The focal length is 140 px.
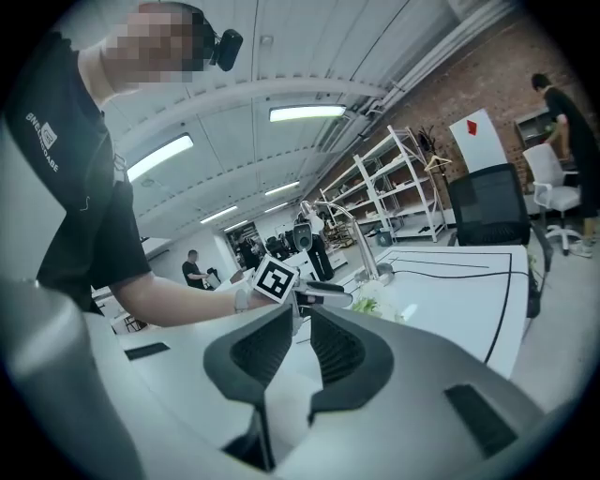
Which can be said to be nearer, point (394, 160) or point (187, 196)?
point (394, 160)

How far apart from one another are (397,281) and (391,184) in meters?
3.090

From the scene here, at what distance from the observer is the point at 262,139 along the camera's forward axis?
2.299m

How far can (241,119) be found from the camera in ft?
5.310

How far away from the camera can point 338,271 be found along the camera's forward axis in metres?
2.617

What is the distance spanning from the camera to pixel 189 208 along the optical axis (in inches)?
128.49

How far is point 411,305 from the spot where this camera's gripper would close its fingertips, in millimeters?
368

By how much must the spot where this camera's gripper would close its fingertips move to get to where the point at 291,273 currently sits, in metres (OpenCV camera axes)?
(-0.010, 0.011, 0.141)

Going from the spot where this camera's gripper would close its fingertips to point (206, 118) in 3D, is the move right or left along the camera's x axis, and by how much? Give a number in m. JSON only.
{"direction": "left", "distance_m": 1.214}

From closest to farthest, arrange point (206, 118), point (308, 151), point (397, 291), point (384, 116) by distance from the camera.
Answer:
point (397, 291) < point (206, 118) < point (384, 116) < point (308, 151)

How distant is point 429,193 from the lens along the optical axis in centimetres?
194.3

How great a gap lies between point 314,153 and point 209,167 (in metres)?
2.506

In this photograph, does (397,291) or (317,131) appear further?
(317,131)

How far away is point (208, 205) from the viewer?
3746mm

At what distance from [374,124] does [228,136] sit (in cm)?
286.1

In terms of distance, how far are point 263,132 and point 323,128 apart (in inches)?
52.80

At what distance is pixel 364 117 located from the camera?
2.096 metres

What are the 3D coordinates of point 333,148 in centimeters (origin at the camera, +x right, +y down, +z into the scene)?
(80.9, -222.6, 314.0)

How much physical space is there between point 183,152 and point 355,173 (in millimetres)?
3699

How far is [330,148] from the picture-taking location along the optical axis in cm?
310.0

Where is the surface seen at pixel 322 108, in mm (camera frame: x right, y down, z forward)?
(293, -1790, 1536)

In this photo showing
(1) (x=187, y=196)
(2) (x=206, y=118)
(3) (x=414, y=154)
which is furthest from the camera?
(1) (x=187, y=196)

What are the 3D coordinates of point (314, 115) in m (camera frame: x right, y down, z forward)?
(0.196, -1.750, 1.651)

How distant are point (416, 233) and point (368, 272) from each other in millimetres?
2324

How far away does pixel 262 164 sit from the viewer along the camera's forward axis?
3081 mm

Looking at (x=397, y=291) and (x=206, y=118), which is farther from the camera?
(x=206, y=118)

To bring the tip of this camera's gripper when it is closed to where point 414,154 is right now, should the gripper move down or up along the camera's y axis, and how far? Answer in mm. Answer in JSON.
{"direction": "up", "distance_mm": 1402}
